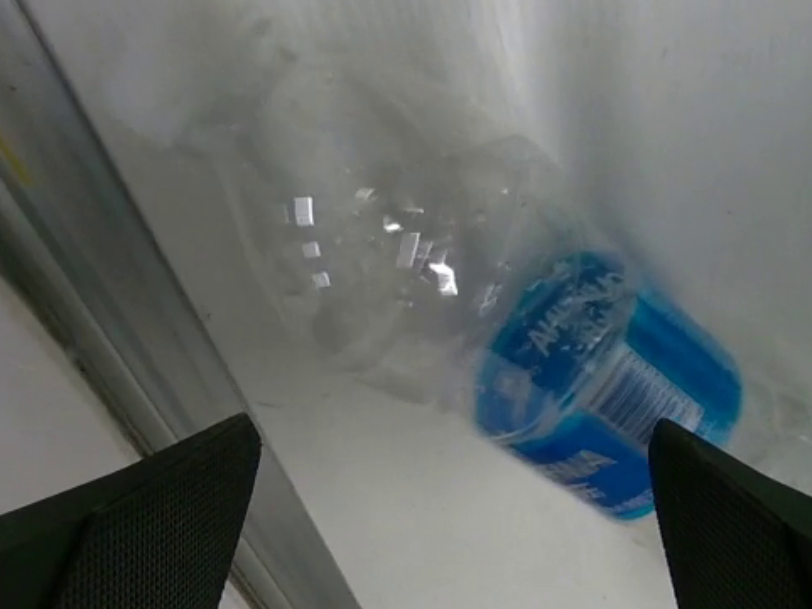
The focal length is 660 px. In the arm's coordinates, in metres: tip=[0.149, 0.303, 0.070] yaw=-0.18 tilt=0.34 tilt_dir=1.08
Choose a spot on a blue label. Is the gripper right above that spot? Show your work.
Blue label: pixel (591, 361)
Where the gripper would land: (438, 319)
Gap right in the picture ~ 0.033 m
Gap up in the picture ~ 0.015 m (measured in the arm's xy plane; from this camera angle, the point appears below the landing spot)
Picture right, in the arm's axes = (cos(yaw), sin(yaw)) = (cos(-0.18), sin(-0.18)) = (0.984, -0.179)
Picture up, in the arm's axes = (-sin(yaw), cos(yaw)) = (0.179, 0.984)
Move = gap right * picture right + gap up * picture up = 0.033 * (0.984, -0.179) + 0.015 * (0.179, 0.984) = (0.035, 0.009) m
New position = tip + move = (0.149, 0.303) + (0.035, 0.009) = (0.184, 0.312) m
Length of the move = sqrt(0.035**2 + 0.009**2) = 0.036 m
Lined up (within 0.02 m)? 0.036 >= 0.02, so no
